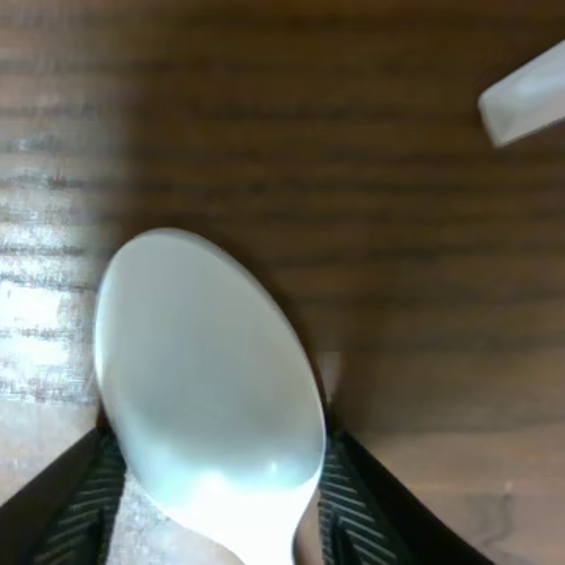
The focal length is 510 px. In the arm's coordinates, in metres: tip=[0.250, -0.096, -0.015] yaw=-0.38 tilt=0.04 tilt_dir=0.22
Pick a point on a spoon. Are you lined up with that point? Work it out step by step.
Spoon: at (206, 382)
Spot straight below the gripper: (215, 467)
Gap right in the picture ~ -0.001 m
Gap up in the picture ~ 0.022 m
Picture right, in the arm's axes = (cos(yaw), sin(yaw)) = (cos(-0.38), sin(-0.38)) = (0.929, -0.371)
Picture up, in the arm's axes = (-sin(yaw), cos(yaw)) = (0.371, 0.929)
Move = gap right * picture right + gap up * picture up = -0.001 * (0.929, -0.371) + 0.022 * (0.371, 0.929) = (0.007, 0.021) m
New position = tip + move = (0.250, -0.096) + (0.007, 0.021) = (0.257, -0.075) m
Length of the move = sqrt(0.007**2 + 0.021**2) = 0.022 m
Lined up (within 0.02 m)? 0.022 >= 0.02, so no
